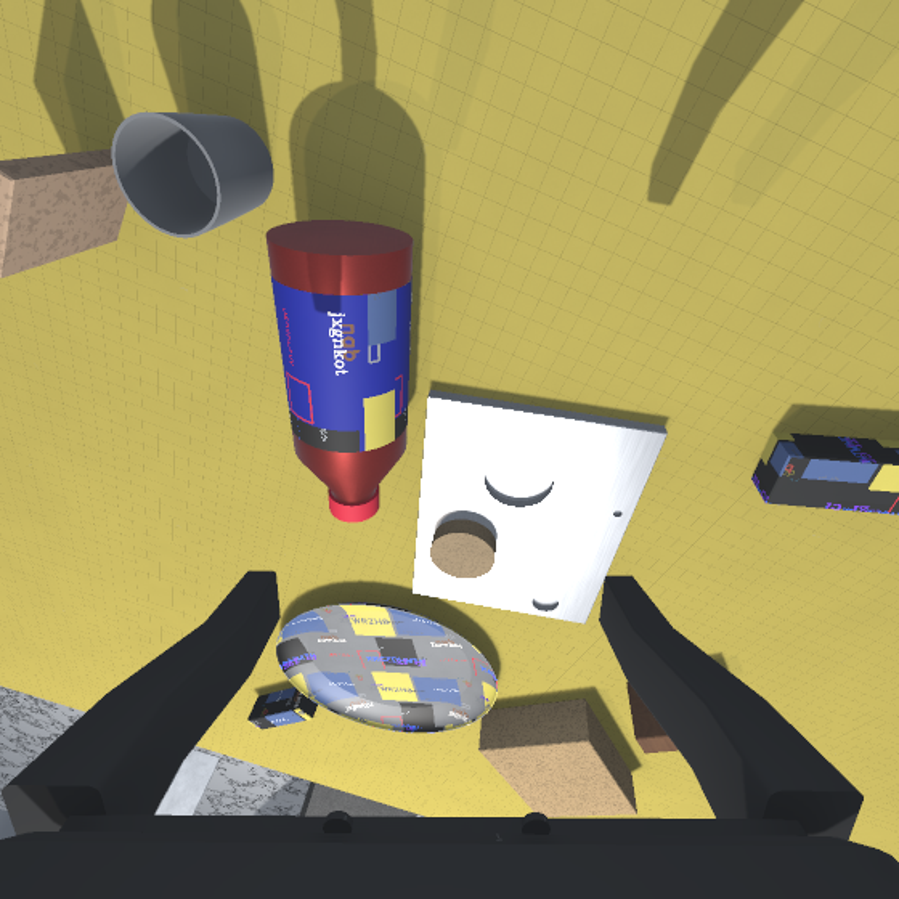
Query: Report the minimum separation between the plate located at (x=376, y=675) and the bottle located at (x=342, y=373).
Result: 11.7 centimeters.
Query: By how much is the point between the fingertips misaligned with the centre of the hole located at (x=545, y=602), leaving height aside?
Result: 17.0 centimeters.
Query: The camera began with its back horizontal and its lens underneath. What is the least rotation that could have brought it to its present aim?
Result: 36 degrees.
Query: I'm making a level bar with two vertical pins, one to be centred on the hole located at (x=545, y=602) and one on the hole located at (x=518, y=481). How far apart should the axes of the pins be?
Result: 11.4 centimeters.
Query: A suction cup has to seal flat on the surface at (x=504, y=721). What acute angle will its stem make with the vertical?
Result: 90 degrees.
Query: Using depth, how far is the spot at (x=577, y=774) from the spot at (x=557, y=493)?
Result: 30.8 centimeters.
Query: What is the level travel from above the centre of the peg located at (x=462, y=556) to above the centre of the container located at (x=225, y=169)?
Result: 24.8 centimeters.
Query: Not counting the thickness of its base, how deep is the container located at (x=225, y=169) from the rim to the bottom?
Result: 4.4 centimeters.
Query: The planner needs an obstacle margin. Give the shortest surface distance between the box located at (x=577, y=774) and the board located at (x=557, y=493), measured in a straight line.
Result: 11.7 centimeters.
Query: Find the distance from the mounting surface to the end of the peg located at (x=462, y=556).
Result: 1.3 centimeters.
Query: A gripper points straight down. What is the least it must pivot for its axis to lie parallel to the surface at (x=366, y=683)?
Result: 90 degrees.
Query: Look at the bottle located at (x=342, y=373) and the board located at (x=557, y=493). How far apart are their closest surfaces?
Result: 1.3 centimeters.
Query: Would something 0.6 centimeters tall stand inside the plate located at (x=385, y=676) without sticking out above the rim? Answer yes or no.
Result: Yes.
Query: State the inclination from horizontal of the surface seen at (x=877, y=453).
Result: 89 degrees.
